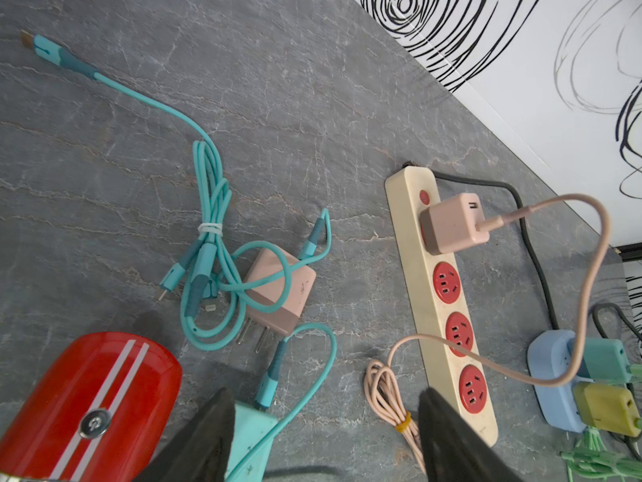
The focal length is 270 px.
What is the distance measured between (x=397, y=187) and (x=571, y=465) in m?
0.368

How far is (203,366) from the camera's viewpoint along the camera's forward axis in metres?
0.168

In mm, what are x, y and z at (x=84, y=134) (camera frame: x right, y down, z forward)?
(-143, -60, 168)

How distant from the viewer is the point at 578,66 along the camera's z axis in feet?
1.218

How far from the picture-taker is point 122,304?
0.514ft

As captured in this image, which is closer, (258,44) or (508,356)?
(258,44)

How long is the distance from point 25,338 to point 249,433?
0.395 feet

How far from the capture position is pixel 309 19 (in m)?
0.288

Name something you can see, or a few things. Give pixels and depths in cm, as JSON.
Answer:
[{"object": "teal adapter", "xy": [252, 430], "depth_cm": 15.0}]

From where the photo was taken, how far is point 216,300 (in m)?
0.179

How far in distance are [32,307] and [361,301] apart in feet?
0.680

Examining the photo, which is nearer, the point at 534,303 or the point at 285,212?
the point at 285,212

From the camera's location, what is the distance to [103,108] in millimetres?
176

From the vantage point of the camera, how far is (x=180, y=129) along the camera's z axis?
19.6 cm

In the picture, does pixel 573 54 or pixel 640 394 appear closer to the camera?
pixel 573 54

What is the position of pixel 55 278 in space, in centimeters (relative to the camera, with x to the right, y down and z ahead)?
(-14.1, 1.9, 14.6)

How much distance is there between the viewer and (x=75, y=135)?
0.166 meters

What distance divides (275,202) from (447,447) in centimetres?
18.3
